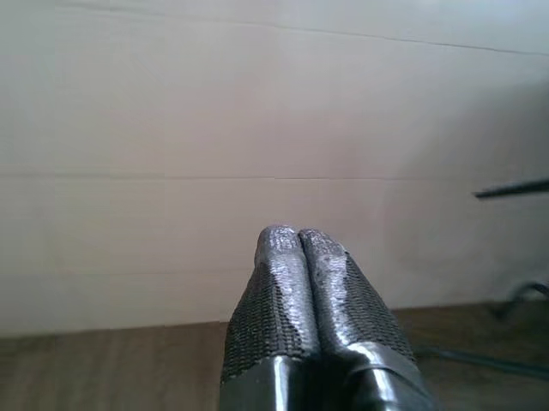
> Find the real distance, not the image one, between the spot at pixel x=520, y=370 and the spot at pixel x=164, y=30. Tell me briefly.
The distance is about 94.7 cm.
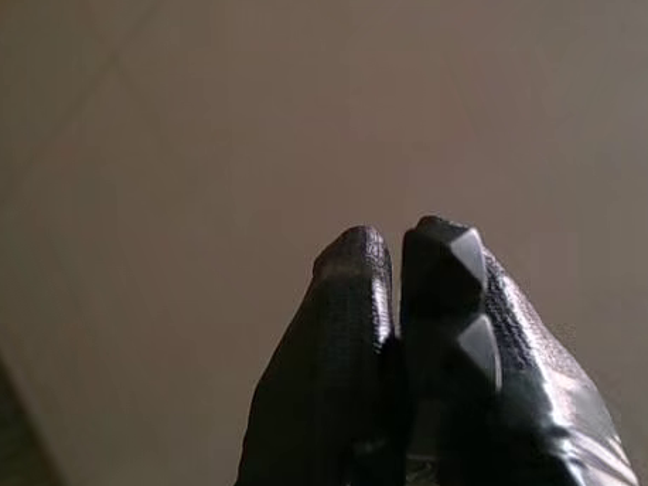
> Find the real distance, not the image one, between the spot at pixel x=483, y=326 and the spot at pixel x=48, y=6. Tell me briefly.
The distance is about 80.6 cm.
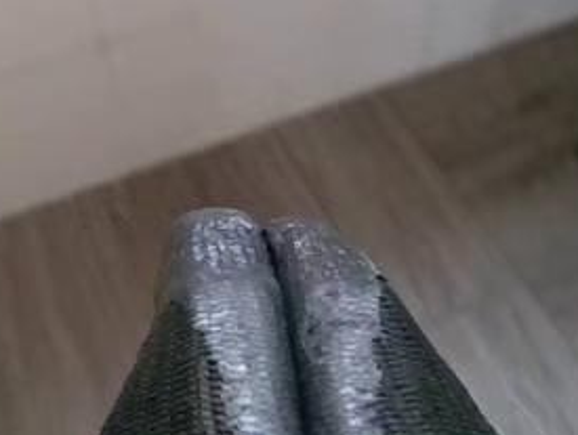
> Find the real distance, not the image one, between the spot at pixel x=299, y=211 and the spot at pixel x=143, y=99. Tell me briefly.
The distance is about 20.8 cm.
